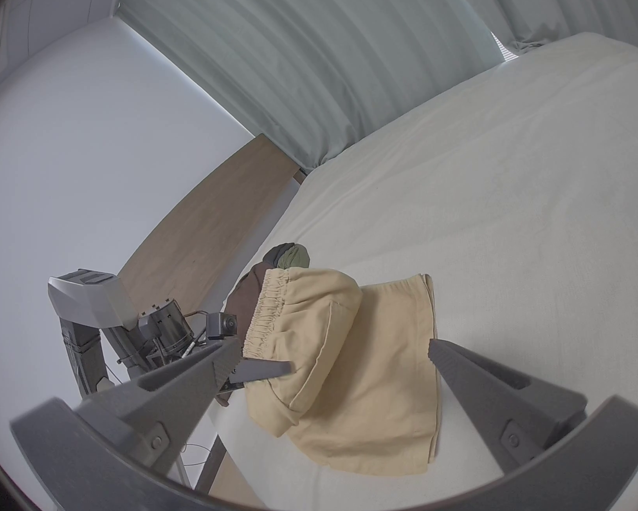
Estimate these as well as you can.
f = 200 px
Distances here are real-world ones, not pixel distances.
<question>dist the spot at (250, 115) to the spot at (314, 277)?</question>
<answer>1.453 m</answer>
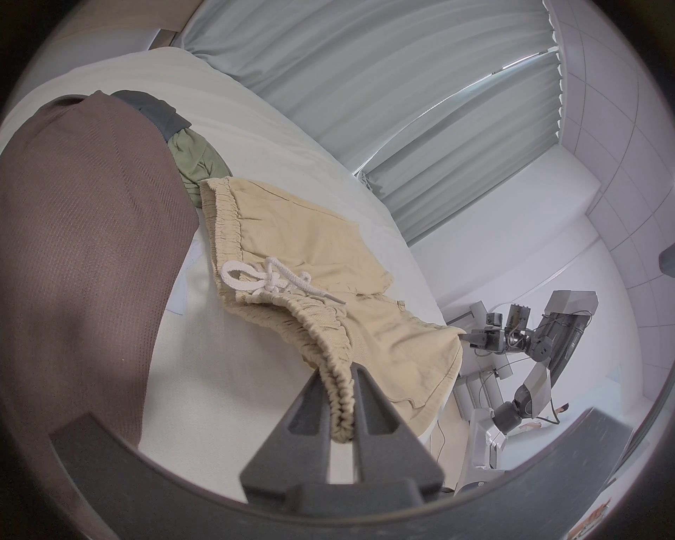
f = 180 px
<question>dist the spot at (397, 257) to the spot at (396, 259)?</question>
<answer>0.034 m</answer>
